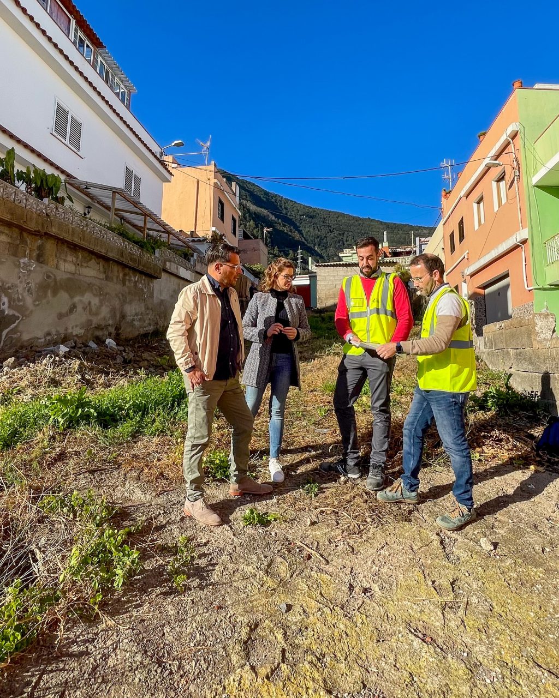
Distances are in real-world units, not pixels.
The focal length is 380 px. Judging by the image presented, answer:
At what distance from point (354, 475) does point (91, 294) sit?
5648 mm

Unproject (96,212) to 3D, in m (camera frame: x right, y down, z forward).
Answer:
(-5.87, -4.38, 12.16)

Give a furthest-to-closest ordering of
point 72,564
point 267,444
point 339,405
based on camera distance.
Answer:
point 267,444
point 339,405
point 72,564

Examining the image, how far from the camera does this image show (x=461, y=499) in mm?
2639

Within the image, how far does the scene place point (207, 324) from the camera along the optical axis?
9.05 feet

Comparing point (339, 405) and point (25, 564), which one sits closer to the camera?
point (25, 564)

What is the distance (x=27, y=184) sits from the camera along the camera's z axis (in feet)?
19.9

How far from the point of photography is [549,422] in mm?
4297

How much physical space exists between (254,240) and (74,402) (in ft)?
88.7

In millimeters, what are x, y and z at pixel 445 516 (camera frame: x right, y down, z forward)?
(1160, 1168, 2648)

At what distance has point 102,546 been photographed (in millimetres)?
2236

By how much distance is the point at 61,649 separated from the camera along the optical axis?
1.68 meters

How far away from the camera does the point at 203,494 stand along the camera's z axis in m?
2.74

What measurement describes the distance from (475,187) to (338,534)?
16.0 m

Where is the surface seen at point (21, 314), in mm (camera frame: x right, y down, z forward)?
(-3661, -483, 5375)

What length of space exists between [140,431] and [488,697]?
356 centimetres

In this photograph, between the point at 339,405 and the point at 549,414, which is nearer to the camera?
the point at 339,405

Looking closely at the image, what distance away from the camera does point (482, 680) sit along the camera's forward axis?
1.52 meters

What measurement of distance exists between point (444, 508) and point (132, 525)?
7.46 ft

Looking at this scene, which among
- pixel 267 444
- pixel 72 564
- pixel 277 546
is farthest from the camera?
pixel 267 444

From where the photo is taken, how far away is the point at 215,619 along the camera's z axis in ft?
6.06

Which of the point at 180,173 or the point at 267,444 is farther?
the point at 180,173

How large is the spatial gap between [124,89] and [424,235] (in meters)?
66.4
